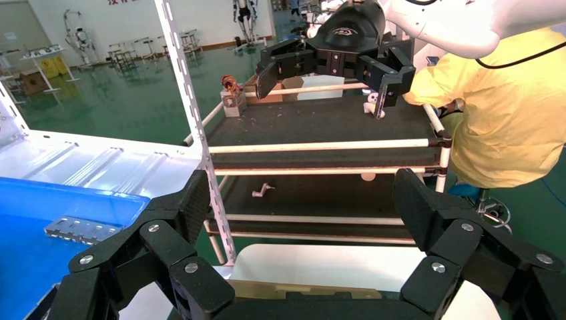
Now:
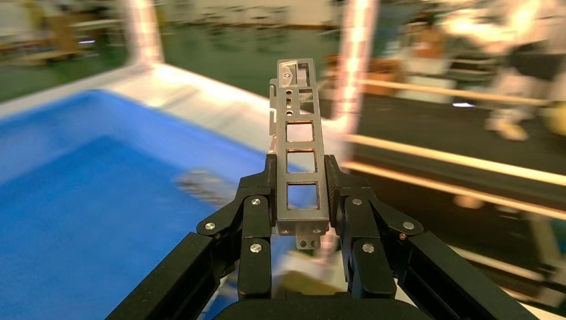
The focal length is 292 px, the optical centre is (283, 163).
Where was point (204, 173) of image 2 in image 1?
[67, 218]
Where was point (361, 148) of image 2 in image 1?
[255, 155]
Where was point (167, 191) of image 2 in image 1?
[34, 241]
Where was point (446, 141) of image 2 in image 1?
[329, 132]
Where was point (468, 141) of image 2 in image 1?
[347, 127]
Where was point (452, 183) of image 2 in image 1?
[335, 166]
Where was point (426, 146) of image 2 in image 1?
[312, 140]
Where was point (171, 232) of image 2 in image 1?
[35, 272]
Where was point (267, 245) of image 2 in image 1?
on the gripper
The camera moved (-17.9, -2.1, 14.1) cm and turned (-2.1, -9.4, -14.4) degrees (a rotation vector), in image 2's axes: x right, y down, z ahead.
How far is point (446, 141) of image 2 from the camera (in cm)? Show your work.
In image 1: (329, 132)
Lens distortion: small
Without the rotation = (329, 132) rotated by (2.1, 9.4, 14.4) degrees = (388, 139)
Disparity in x = 388 − 446 = -58 px
Pixels from centre = 388 − 283 = 105 px
Depth = (focal length × move right − pixels from centre × move ahead) / disparity = (292 × (-17.9) − 105 × 14.1) / (-58) = (-5226.8 − 1480.5) / (-58) = -6707.3 / (-58) = 115.6 cm
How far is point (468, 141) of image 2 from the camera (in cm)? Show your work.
In image 1: (347, 127)
Lens distortion: small
Without the rotation = (347, 127) rotated by (2.1, 9.4, 14.4) degrees = (408, 138)
Disparity in x = 408 − 468 = -60 px
Pixels from centre = 408 − 283 = 125 px
Depth = (focal length × move right − pixels from centre × move ahead) / disparity = (292 × (-17.9) − 125 × 14.1) / (-60) = (-5226.8 − 1762.5) / (-60) = -6989.3 / (-60) = 116.5 cm
